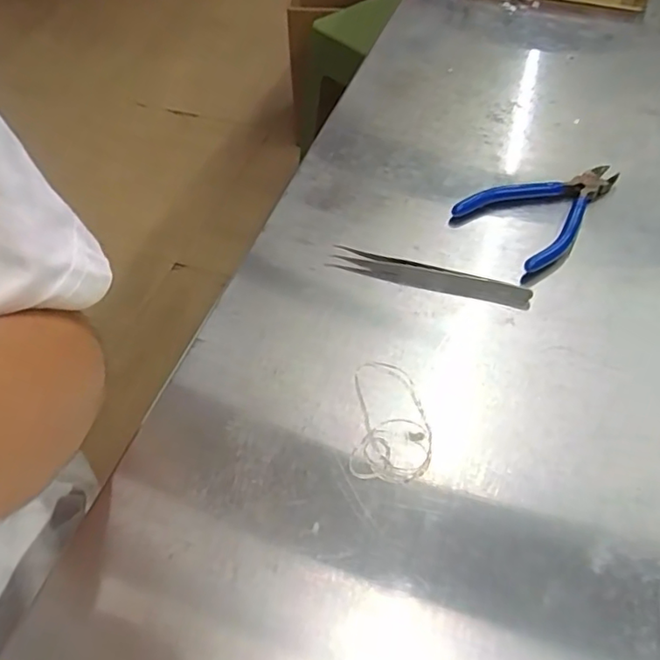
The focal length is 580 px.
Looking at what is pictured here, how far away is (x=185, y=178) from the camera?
1631 mm

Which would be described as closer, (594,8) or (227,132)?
(594,8)

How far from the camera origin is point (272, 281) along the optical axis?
384mm

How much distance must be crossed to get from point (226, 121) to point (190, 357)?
4.832 feet

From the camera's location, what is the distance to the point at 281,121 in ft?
5.17

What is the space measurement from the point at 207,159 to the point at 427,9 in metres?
1.13

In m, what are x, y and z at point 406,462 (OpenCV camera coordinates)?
(0.040, 0.069, 0.306)

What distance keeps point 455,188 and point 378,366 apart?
16.8cm

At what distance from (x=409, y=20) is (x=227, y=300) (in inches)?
15.84

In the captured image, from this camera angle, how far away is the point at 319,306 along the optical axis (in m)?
0.37

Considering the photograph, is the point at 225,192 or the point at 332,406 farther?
the point at 225,192

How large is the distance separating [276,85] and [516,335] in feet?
4.98

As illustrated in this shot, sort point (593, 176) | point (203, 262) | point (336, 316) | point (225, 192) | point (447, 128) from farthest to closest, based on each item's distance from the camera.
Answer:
1. point (225, 192)
2. point (203, 262)
3. point (447, 128)
4. point (593, 176)
5. point (336, 316)

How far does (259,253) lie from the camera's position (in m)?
0.40

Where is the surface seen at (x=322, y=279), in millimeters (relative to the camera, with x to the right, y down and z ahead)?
(-5, -34, 388)

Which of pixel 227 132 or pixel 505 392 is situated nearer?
pixel 505 392

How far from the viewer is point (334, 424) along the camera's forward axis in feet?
1.05

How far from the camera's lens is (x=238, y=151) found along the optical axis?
1.61m

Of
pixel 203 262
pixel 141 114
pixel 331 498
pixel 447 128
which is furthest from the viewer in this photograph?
pixel 141 114

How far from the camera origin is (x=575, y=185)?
419 mm

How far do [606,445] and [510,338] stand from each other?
0.258 ft

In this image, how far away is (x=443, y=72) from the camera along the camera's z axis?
1.751 feet

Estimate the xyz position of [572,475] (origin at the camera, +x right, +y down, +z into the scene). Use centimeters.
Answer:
(12.3, 7.4, 29.7)
